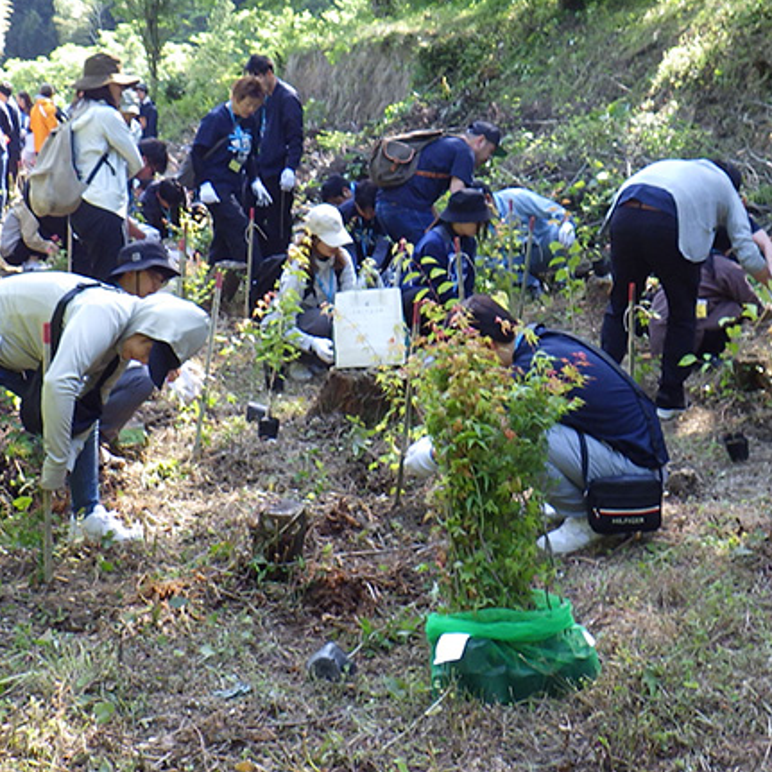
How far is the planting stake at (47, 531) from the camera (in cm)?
392.3
